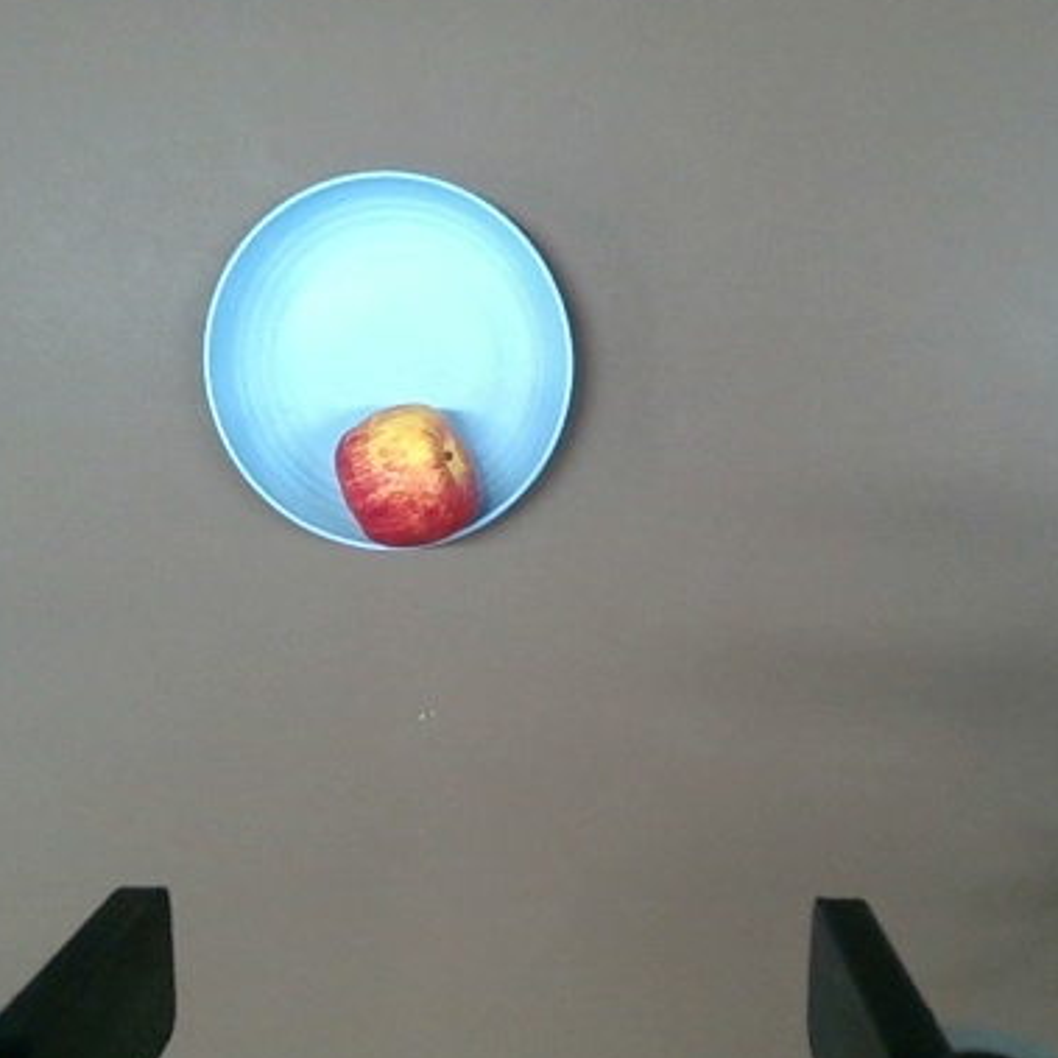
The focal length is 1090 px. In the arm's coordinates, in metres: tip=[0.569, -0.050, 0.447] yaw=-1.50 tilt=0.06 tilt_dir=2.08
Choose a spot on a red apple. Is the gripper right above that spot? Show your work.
Red apple: pixel (406, 475)
Where the gripper would land: (589, 569)
Offset right in the picture ≈ -0.087 m
Offset up in the picture ≈ 0.058 m
Picture right, in the arm's axes = (cos(yaw), sin(yaw)) = (cos(-1.50), sin(-1.50)) = (0.071, -0.997)
Picture up, in the arm's axes = (-sin(yaw), cos(yaw)) = (0.997, 0.071)
Move = offset right × picture right + offset up × picture up = -0.087 × (0.071, -0.997) + 0.058 × (0.997, 0.071) = (0.052, 0.091) m
Target = tip + move = (0.569, -0.050) + (0.052, 0.091) = (0.621, 0.041) m
Distance to move = √(0.052² + 0.091²) = 0.105 m
Lined up (within 0.02 m)? 0.105 ≥ 0.02, so no
